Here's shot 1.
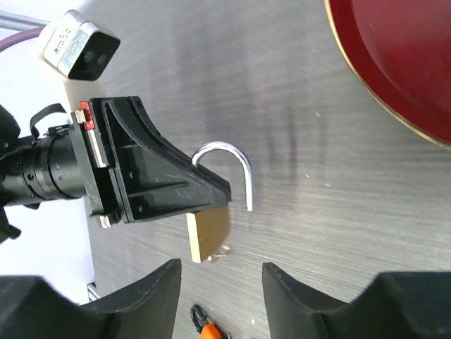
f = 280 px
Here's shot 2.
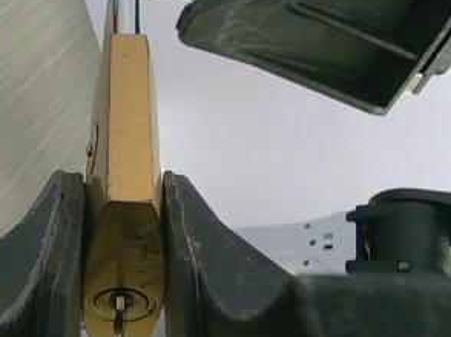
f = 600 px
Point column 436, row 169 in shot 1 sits 7.6 in from the camera.
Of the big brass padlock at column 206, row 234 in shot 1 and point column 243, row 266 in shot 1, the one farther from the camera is point column 243, row 266 in shot 1.
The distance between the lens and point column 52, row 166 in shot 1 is 8.5 in.
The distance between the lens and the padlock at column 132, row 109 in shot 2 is 4.9 in.
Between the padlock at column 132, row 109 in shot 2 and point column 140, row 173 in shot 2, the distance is 0.7 in.
